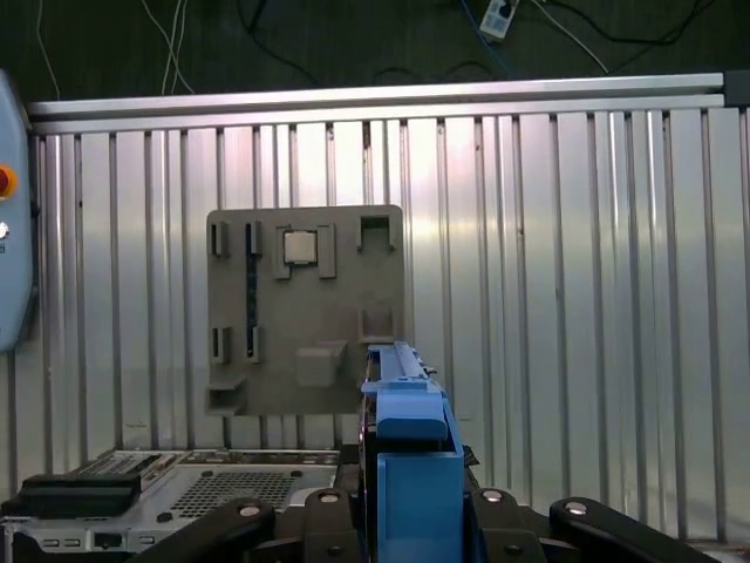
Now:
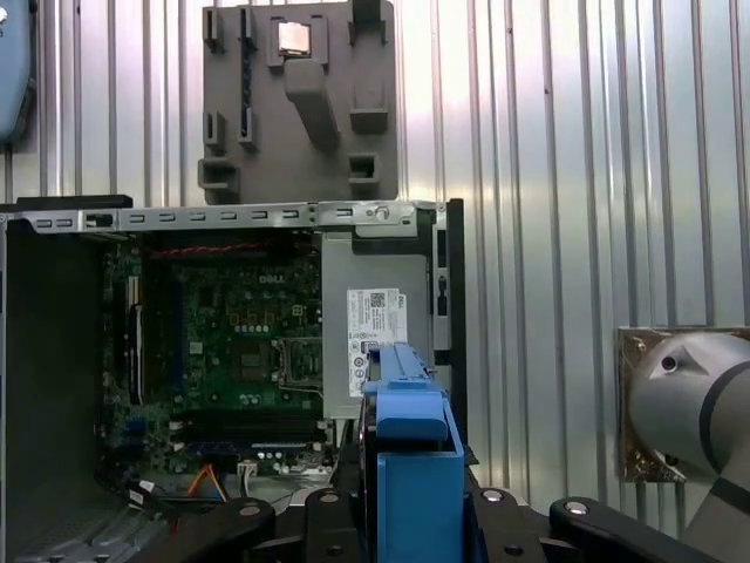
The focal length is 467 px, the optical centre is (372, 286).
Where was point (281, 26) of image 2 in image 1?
[288, 236]
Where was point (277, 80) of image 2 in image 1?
[283, 290]
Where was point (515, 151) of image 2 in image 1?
[524, 360]
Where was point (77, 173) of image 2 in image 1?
[81, 375]
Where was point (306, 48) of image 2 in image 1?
[312, 257]
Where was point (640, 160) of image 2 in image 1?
[651, 370]
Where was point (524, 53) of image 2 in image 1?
[535, 259]
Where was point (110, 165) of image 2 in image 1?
[114, 368]
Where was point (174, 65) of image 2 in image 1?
[177, 265]
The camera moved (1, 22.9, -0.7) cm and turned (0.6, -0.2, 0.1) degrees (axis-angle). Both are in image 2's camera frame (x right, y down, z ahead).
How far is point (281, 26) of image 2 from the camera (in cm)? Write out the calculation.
Match in image 1: (288, 236)
Lens distortion: small
Without the rotation = (288, 236) rotated by (-0.6, 0.2, -0.1) degrees = (290, 241)
Disparity in y = 241 − 26 = 215 px
Pixels from centre = 241 − 286 = -45 px
Depth = (focal length × move down − pixels from centre × move ahead) / disparity = (467 × 22.9 − (-45) × (-0.7)) / 215 = (10694.3 − 31.5) / 215 = 10662.8 / 215 = 49.6 cm
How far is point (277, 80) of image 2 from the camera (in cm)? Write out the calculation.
Match in image 1: (283, 290)
Lens distortion: small
Without the rotation = (283, 290) rotated by (-0.6, 0.2, -0.1) degrees = (285, 295)
Disparity in y = 295 − 80 = 215 px
Pixels from centre = 295 − 286 = 9 px
Depth = (focal length × move down − pixels from centre × move ahead) / disparity = (467 × 22.9 − 9 × (-0.7)) / 215 = (10694.3 − (-6.3)) / 215 = 10700.6 / 215 = 49.8 cm
